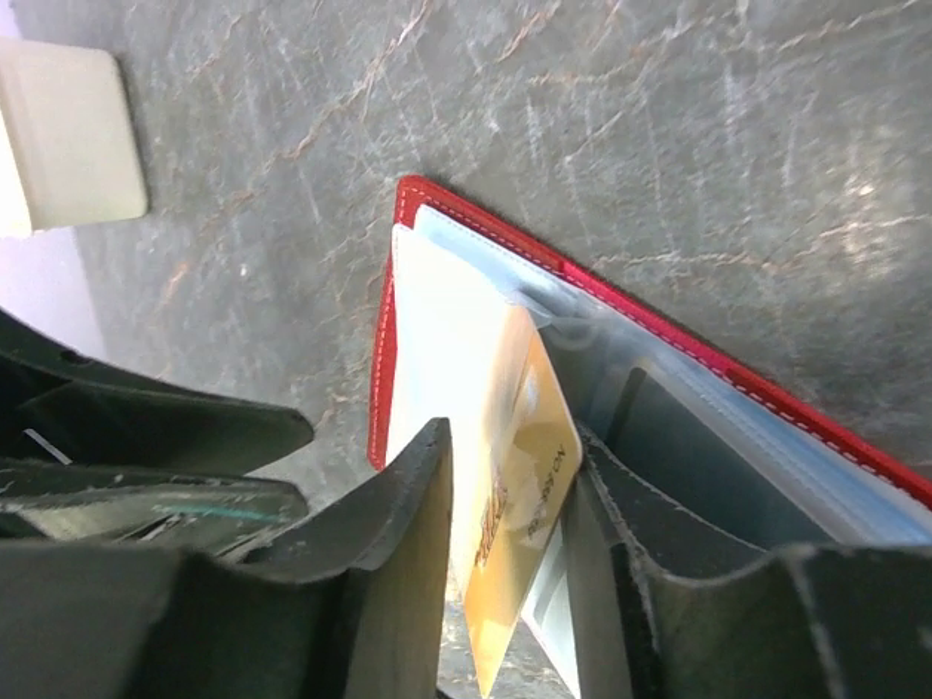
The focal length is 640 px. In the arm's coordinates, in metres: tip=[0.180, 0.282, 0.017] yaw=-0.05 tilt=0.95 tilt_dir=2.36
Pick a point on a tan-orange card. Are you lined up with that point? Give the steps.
Tan-orange card: at (536, 445)
Spot straight below the gripper: (506, 430)
Gap right in the picture ~ 0.018 m
Gap up in the picture ~ 0.005 m (measured parallel to the ground, though from here the point appears below the landing spot)
Picture right, in the arm's axes = (cos(yaw), sin(yaw)) = (cos(-0.05), sin(-0.05)) = (0.999, -0.050)
Picture up, in the arm's axes = (-sin(yaw), cos(yaw)) = (0.050, 0.999)
Move = gap right * picture right + gap up * picture up = 0.018 * (0.999, -0.050) + 0.005 * (0.050, 0.999) = (0.018, 0.004) m
Target = tip + move = (0.180, 0.282) + (0.018, 0.004) = (0.198, 0.286) m
Distance to move = sqrt(0.018**2 + 0.004**2) = 0.018 m
Lined up (within 0.02 m)? 0.018 < 0.02, so yes
